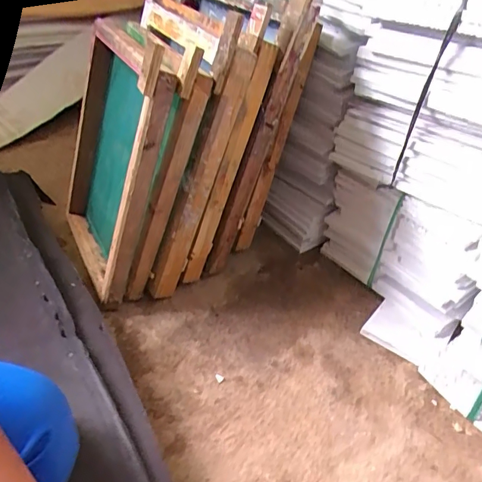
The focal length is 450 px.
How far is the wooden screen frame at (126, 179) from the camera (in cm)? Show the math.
Opposite edges: (144, 33), (102, 301)
True size ≈ 45.5 cm
Size in pixels = √((144 - 102)² + (301 - 33)²) = 271 px
Distance from the camera = focal length × true size / size in pixels = 450 × 45.5 / 271 = 75.6 cm
